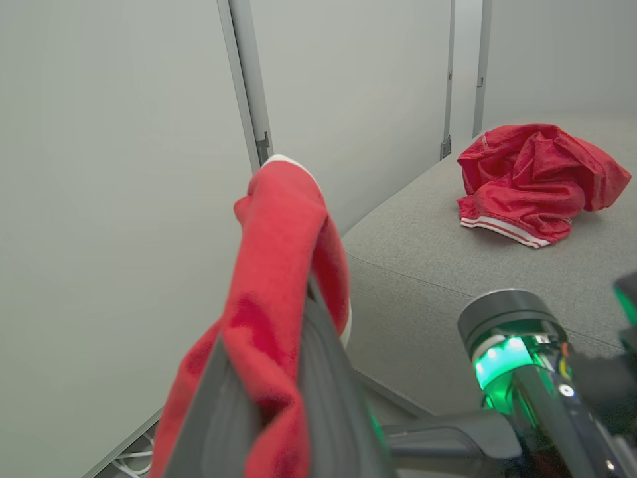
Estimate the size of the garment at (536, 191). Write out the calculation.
Physical size ≈ 15.7 cm
Endpoints: (521, 242), (557, 127)
Size in pixels = √((557 - 521)² + (242 - 127)²) = 121 px
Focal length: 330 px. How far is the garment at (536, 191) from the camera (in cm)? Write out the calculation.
Depth = focal length × physical size / size in pixels = 330 × 15.7 / 121 = 42.8 cm
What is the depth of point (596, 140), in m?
0.717
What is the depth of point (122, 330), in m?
0.545
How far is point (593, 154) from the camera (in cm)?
38.4
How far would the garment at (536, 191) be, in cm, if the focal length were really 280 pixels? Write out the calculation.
Depth = focal length × physical size / size in pixels = 280 × 15.7 / 121 = 36.3 cm
